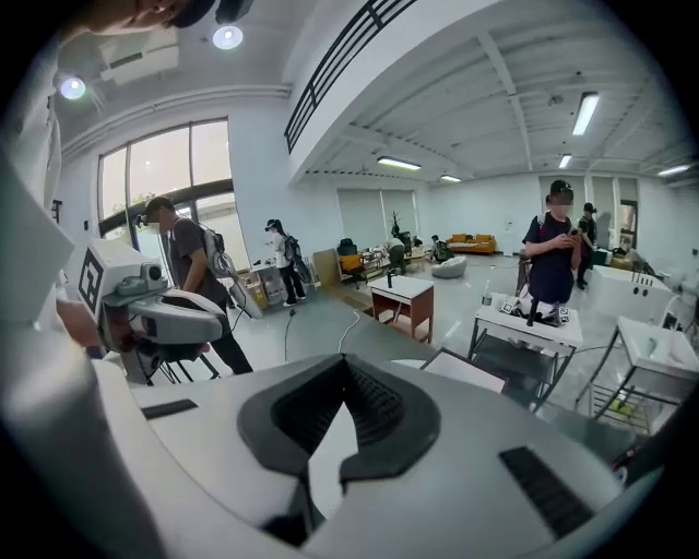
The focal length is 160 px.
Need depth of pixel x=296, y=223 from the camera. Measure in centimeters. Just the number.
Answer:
362.6
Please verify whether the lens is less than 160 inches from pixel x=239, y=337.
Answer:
Yes
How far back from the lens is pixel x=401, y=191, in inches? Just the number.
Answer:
205.5
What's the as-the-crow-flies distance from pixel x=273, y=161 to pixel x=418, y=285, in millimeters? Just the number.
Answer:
3888
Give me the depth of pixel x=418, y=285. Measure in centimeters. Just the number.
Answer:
158.5
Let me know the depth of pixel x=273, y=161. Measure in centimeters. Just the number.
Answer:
310.8
